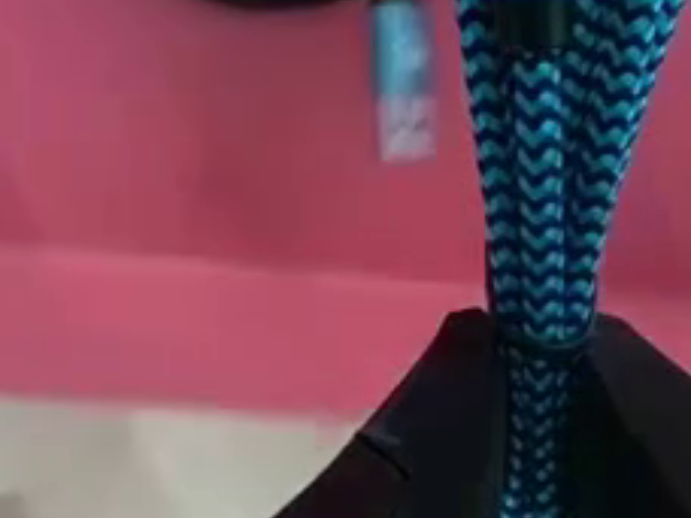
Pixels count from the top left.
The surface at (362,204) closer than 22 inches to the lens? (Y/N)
Y

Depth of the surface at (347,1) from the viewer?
Approximately 21.5 centimetres.

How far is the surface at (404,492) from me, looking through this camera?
I'd estimate 6.8 centimetres.

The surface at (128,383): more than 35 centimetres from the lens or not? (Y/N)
N

